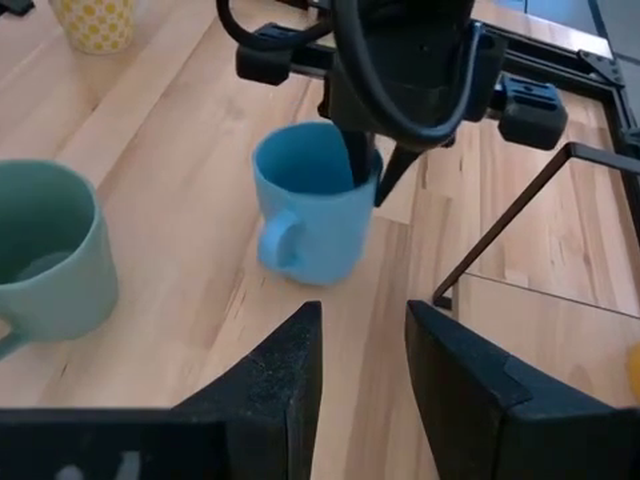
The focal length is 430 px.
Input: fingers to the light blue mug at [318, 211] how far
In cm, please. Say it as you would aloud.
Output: seventeen centimetres
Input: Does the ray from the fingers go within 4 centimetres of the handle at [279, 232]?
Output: no
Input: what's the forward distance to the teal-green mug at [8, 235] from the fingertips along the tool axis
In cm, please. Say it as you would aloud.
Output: seventeen centimetres
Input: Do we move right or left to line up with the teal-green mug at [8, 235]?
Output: left
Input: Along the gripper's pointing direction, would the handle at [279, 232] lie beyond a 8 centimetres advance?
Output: yes
